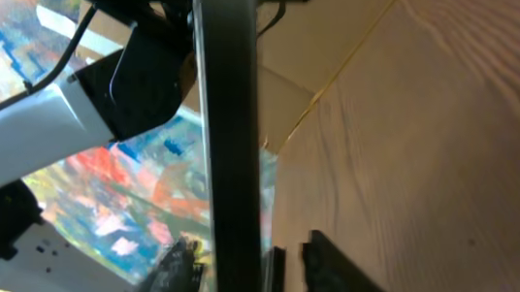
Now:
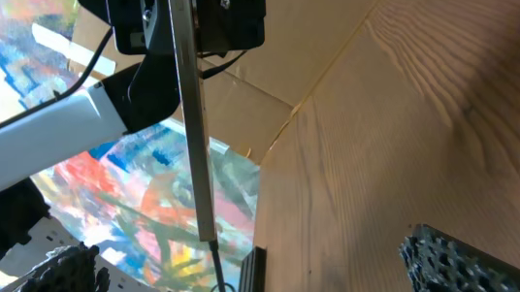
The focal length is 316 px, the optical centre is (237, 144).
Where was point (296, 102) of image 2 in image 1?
[318, 88]
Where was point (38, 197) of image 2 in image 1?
[29, 199]
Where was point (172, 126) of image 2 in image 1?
[184, 114]
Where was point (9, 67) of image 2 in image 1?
[14, 52]
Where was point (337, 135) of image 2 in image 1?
[367, 126]
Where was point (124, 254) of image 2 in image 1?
[136, 244]
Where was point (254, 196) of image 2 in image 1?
[271, 189]
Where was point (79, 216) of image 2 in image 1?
[90, 206]
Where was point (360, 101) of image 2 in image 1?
[396, 87]
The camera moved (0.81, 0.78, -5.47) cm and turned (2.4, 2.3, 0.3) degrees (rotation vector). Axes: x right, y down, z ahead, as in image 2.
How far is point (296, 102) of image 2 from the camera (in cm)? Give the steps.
Same point in image 1: (318, 88)
Lens distortion: small
Without the rotation = (318, 88) rotated by (-2.4, -2.3, -0.3) degrees = (304, 102)
Disparity in x = 304 - 296 = 8 px, too small to triangulate
Depth ≈ 82.8 cm
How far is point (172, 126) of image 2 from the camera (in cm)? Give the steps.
Same point in image 1: (184, 114)
Lens distortion: small
Without the rotation = (184, 114) rotated by (-2.4, -2.3, -0.3) degrees = (171, 127)
Disparity in x = 171 - 172 = -1 px, too small to triangulate
Depth ≈ 93.7 cm
